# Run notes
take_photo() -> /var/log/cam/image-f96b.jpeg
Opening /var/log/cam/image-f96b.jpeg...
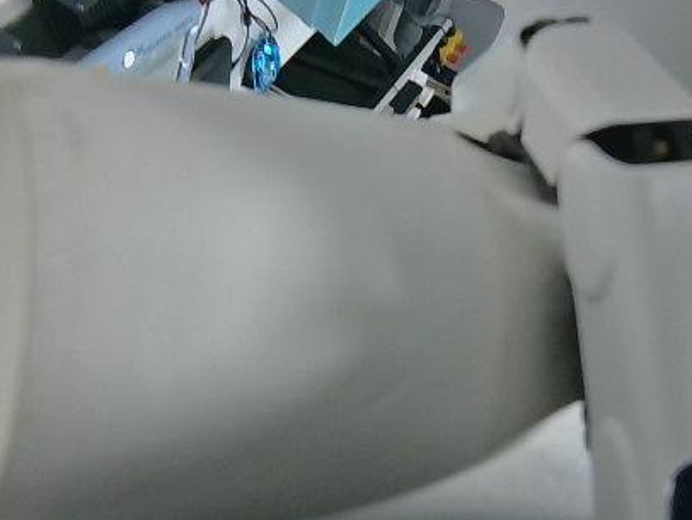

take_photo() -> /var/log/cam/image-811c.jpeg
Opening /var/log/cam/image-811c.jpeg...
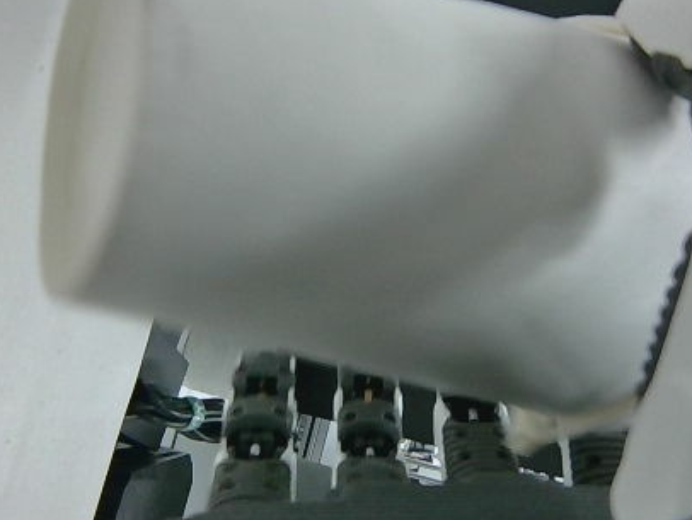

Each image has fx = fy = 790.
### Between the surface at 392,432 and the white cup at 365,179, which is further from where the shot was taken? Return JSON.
{"answer": "surface at 392,432"}

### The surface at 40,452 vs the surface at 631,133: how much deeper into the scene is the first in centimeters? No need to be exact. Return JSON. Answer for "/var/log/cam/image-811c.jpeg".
{"answer_cm": 26}

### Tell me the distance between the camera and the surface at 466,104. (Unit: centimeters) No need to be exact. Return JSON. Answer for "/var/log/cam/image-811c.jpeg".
{"answer_cm": 14}

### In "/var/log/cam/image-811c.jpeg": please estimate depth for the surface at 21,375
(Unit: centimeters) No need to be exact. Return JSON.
{"answer_cm": 35}

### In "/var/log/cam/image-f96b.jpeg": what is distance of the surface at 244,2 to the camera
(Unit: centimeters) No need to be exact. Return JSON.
{"answer_cm": 101}

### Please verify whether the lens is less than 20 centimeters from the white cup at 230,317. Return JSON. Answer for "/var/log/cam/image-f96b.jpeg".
{"answer": true}

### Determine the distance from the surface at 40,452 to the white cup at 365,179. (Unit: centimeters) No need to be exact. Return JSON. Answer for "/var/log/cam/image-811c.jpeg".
{"answer_cm": 31}

